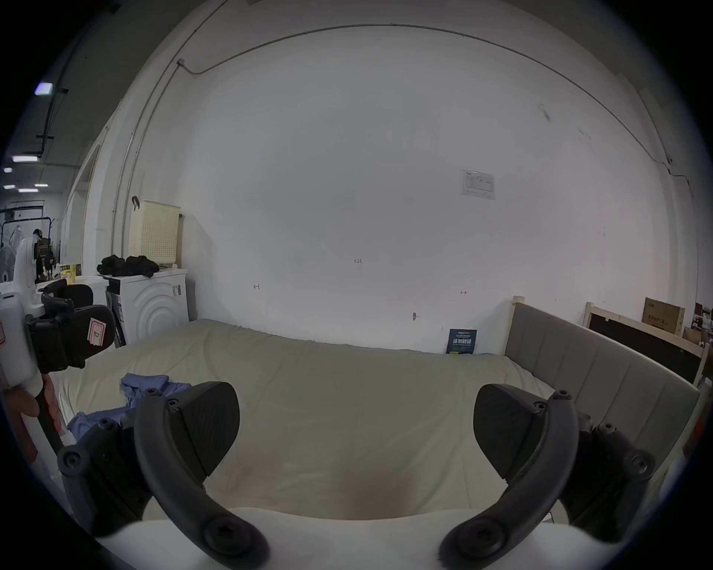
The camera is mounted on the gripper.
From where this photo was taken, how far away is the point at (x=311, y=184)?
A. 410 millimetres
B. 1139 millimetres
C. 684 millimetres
B.
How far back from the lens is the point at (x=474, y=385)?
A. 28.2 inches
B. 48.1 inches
A.
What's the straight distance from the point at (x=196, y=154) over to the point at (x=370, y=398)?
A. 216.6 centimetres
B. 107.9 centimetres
A.
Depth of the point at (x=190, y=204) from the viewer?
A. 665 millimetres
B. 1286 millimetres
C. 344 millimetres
B.
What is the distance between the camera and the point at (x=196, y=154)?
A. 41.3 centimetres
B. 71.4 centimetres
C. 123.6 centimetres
C.
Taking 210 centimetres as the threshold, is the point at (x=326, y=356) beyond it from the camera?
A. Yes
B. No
B.
